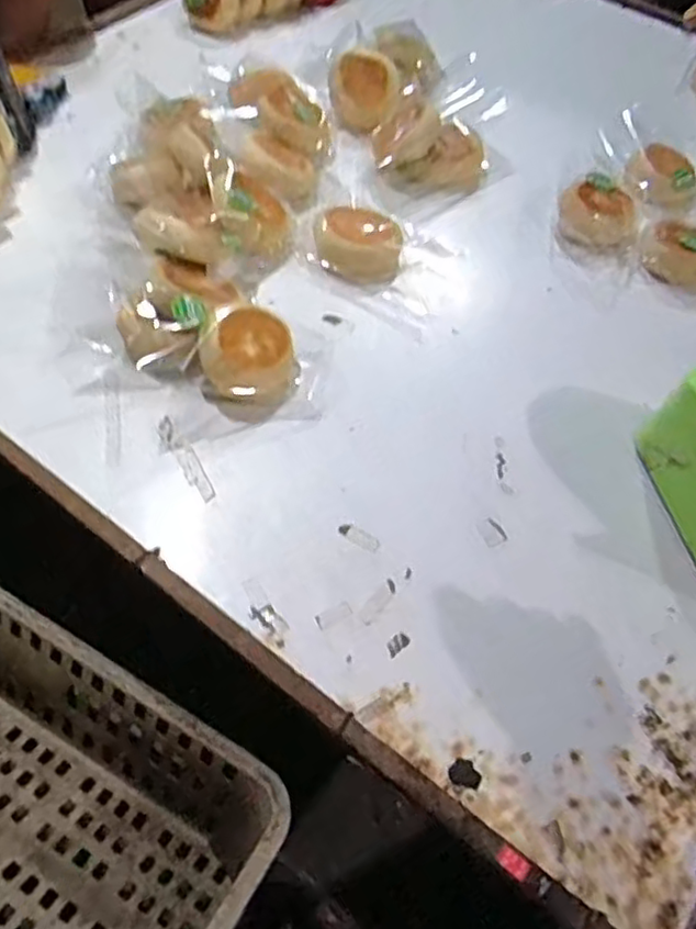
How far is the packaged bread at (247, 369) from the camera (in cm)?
67.1
